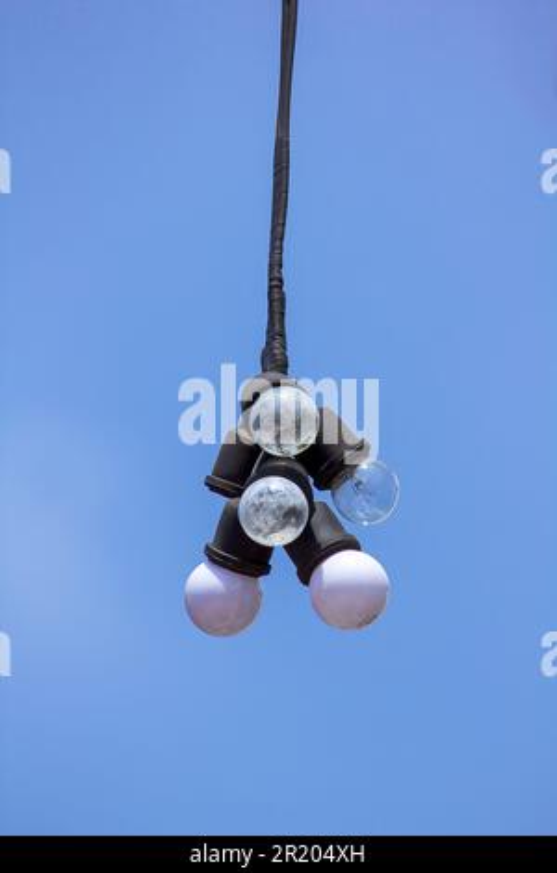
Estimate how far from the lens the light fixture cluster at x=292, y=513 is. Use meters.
0.774 m

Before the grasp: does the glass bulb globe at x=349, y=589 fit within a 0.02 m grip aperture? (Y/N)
N

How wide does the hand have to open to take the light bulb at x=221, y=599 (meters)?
0.043 m

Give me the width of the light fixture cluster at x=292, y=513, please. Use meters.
0.138 m

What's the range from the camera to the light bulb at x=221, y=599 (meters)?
0.819 m

